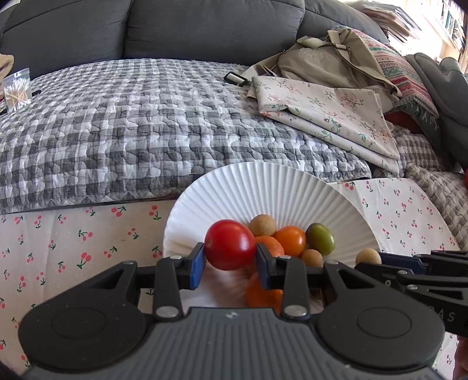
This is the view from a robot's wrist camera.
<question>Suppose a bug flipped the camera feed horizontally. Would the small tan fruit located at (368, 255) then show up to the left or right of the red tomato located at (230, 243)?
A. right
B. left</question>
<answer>B</answer>
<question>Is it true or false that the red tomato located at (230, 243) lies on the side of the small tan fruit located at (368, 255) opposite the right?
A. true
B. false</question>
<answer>A</answer>
